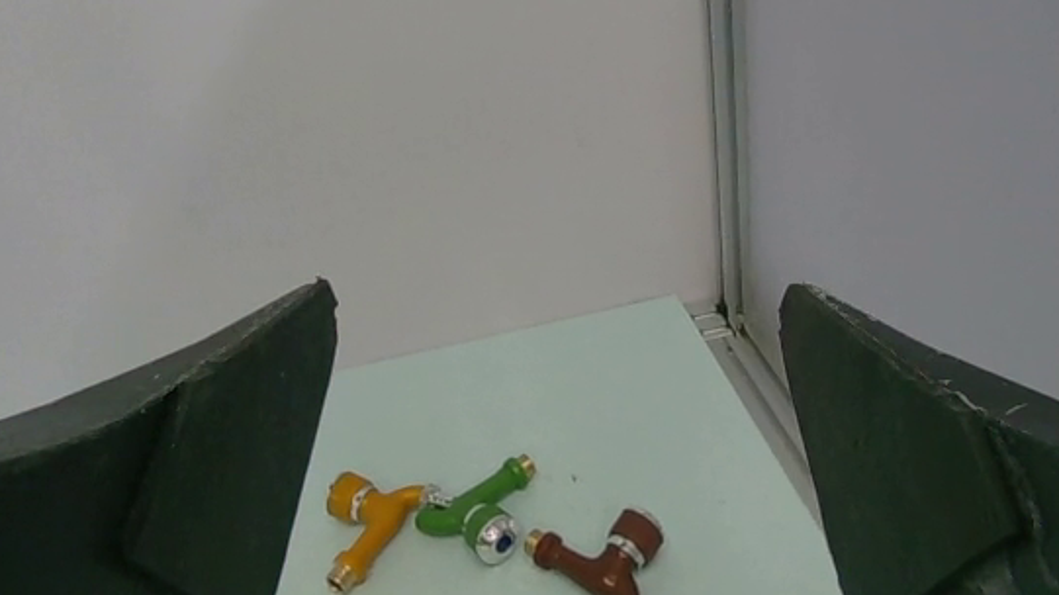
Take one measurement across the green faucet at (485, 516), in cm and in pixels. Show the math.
Actual size: about 6.5 cm
Endpoints: (471, 488), (506, 558)
Size in the image = sqrt((506 - 471)^2 + (558 - 488)^2) = 78 px
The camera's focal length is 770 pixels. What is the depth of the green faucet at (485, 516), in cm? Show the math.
Depth = focal length * actual size / size in the image = 770 * 6.5 / 78 = 64.2 cm
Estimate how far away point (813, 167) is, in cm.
63.9
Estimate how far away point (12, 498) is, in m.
0.063
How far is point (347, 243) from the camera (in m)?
0.778
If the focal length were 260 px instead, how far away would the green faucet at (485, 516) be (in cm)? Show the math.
Depth = focal length * actual size / size in the image = 260 * 6.5 / 78 = 21.7 cm
